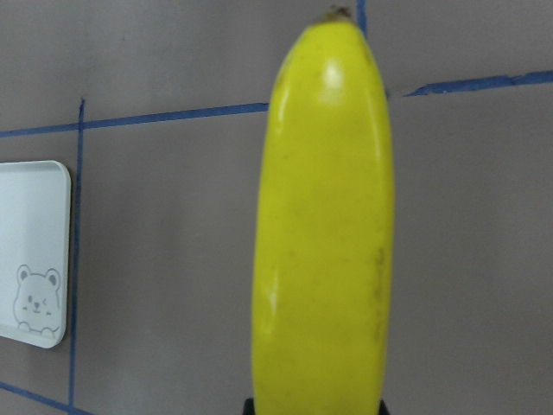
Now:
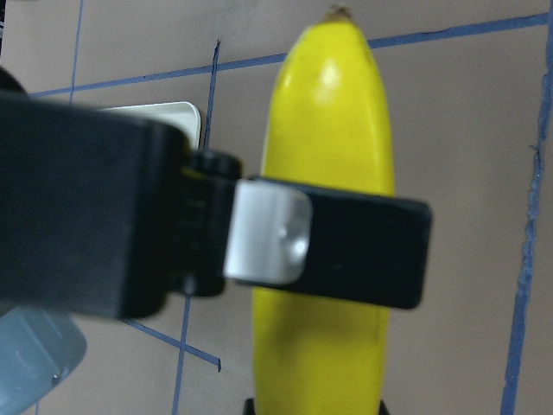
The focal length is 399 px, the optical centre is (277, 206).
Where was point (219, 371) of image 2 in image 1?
out of view
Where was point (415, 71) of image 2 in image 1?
[257, 137]
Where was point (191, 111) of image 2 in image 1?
[58, 170]
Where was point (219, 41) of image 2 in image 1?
[83, 99]
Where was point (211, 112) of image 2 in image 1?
[81, 171]
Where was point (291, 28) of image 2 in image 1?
[149, 91]
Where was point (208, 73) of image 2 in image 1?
[74, 131]
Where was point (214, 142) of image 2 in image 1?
[85, 200]
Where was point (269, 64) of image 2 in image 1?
[131, 125]
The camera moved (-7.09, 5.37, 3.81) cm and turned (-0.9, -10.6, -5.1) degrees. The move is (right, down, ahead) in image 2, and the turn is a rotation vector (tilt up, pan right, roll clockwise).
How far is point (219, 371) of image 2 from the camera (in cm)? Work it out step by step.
Same point in image 1: out of view, so can't triangulate
Depth by eye ≈ 52.9 cm
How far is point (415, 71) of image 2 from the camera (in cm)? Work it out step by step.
Same point in image 1: (257, 137)
Lens distortion: small
Corrected for the turn = (257, 137) rotated by (0.9, 10.6, 5.1) degrees = (338, 132)
Disparity in x = 338 - 415 = -77 px
Pixels from centre = 338 - 277 = 61 px
Depth = (focal length × move right - pixels from centre × move ahead) / disparity = (399 × (-7.09) - 61 × 3.81) / (-77) = (-2828.91 - 232.41) / (-77) = -3061.32 / (-77) = 39.8 cm
